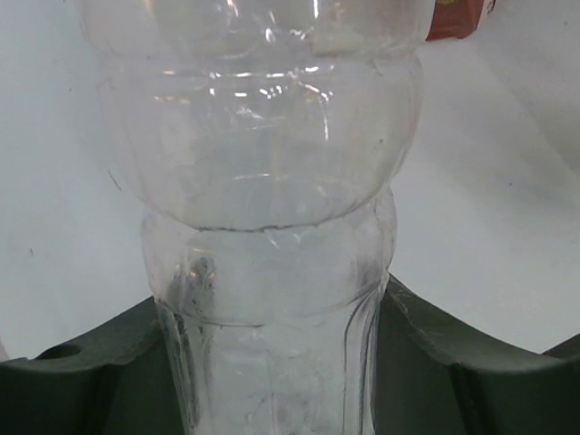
Input: Distance of the surface at (150, 412) from the lens (metres)? Answer in JSON.
Output: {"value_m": 0.084}
Input: So how far away from us is the surface at (265, 359) in this picture (metres)? Answer in JSON.
Output: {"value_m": 0.086}
Input: Depth estimate for the surface at (436, 266), please. Report lengths in metres. Answer in JSON.
Output: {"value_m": 0.311}
Input: Tell me the distance from the viewpoint to the surface at (60, 175). Report lengths in metres. Answer in JSON.
Output: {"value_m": 0.451}
Input: Please compute the straight-line distance between the surface at (95, 86) and the surface at (265, 359). Report lengths in metres. Answer in JSON.
Output: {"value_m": 0.420}
Input: How far does the camera sit from the surface at (561, 307) (metres)? Answer in JSON.
Output: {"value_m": 0.282}
